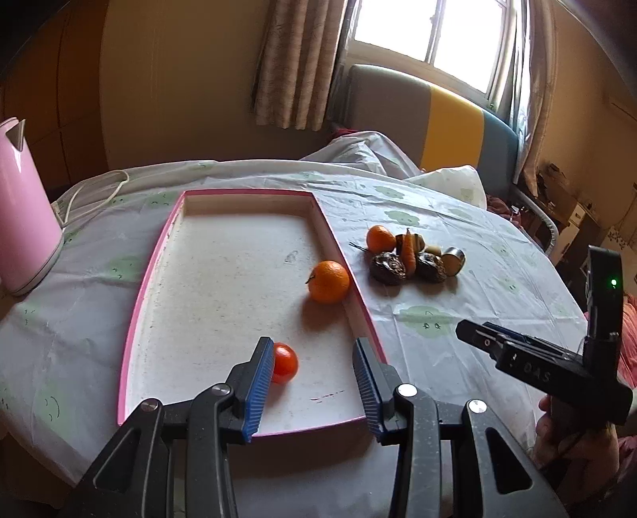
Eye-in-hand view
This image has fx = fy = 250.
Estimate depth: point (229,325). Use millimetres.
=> ~196 mm
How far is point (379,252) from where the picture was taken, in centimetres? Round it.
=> ~30 cm
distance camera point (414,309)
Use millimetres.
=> ~250 mm
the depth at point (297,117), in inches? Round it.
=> ~35 in
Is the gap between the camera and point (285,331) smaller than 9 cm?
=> no
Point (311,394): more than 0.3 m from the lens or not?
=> no
